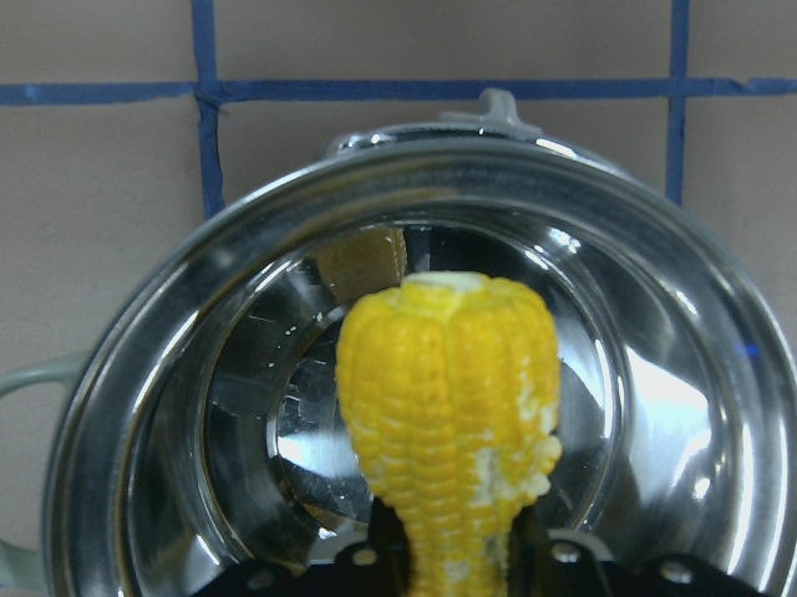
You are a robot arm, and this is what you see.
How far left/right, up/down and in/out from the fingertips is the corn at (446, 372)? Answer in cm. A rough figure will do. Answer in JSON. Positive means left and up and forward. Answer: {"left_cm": 0, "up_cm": 5, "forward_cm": -3}
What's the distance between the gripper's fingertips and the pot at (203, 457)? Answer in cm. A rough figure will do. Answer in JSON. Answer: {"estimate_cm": 12}
